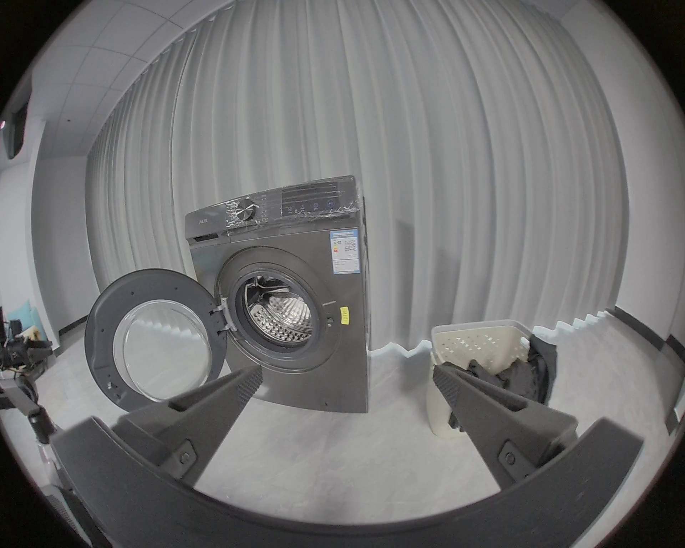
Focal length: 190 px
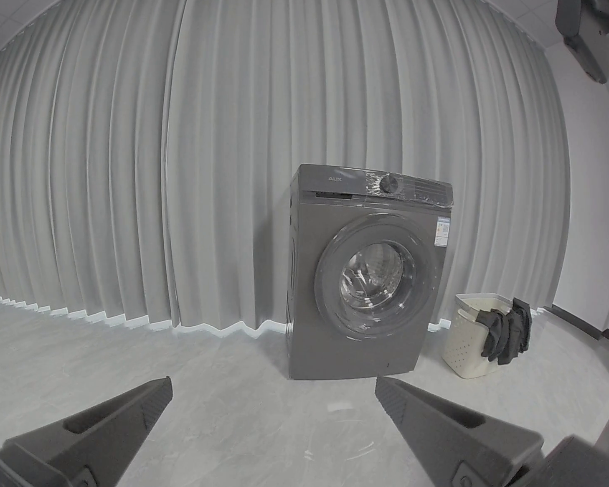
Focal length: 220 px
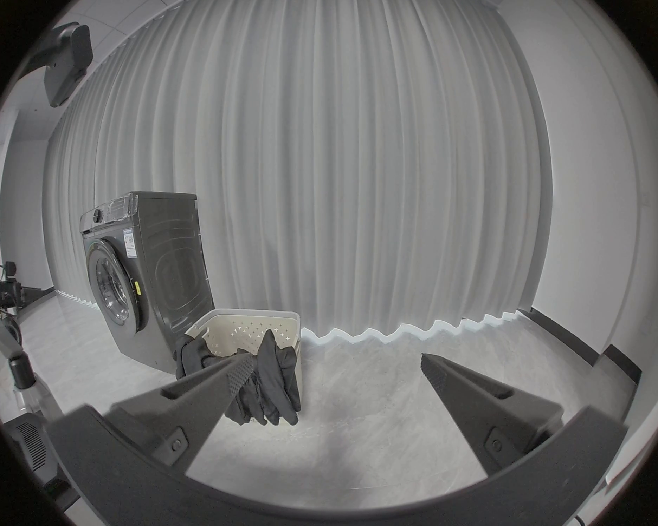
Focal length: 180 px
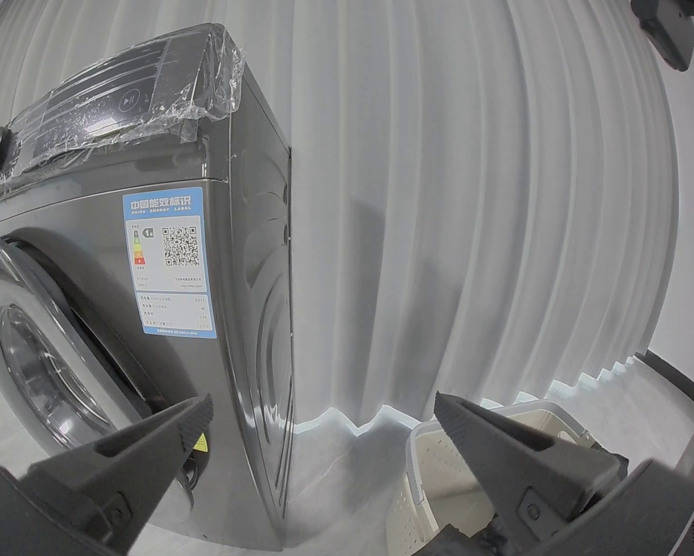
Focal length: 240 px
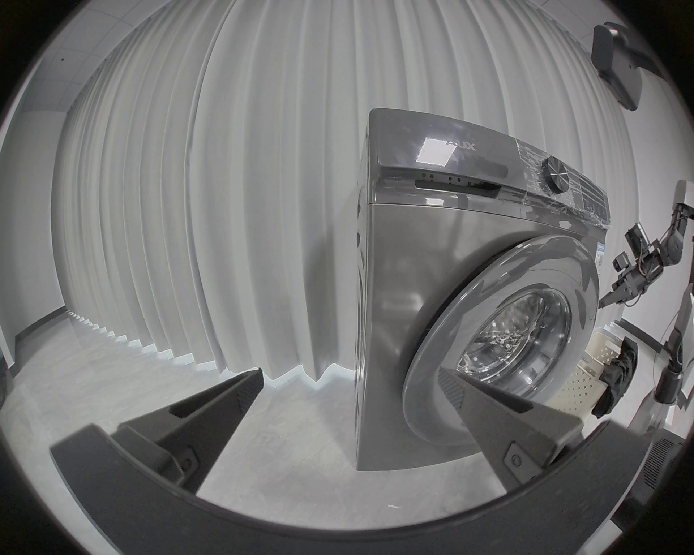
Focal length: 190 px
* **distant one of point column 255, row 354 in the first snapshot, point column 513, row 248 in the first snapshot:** point column 513, row 248 in the first snapshot
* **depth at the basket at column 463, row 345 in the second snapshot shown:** 0.864 meters
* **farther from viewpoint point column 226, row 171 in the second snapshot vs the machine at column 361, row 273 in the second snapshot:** point column 226, row 171 in the second snapshot
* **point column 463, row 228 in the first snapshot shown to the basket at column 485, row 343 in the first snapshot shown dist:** 0.501 meters
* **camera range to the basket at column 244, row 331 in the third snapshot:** 0.678 meters
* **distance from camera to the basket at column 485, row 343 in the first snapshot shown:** 0.596 meters
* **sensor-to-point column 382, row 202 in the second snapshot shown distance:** 0.728 meters
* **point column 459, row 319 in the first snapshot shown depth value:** 0.873 meters
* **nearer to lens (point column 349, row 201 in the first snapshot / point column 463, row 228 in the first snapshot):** point column 349, row 201 in the first snapshot
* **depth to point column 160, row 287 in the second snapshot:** 1.060 meters
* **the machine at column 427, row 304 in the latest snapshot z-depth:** 0.241 meters
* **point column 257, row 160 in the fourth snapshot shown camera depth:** 0.226 meters
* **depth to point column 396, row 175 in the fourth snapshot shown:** 0.523 meters
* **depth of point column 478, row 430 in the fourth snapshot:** 0.070 meters
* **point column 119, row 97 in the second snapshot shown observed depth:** 0.854 meters
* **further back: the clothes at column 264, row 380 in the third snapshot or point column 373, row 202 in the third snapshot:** point column 373, row 202 in the third snapshot
